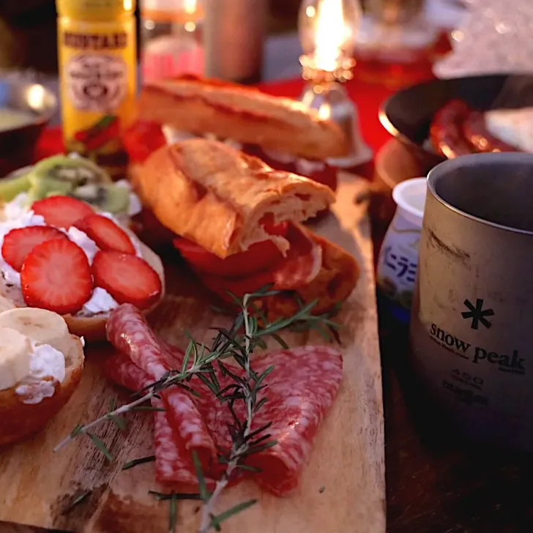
Q: Measured side to side, is the sliced baguette with prosciutto at (241, 215) larger than 3 centimetres?
A: No
B: Yes
A: B
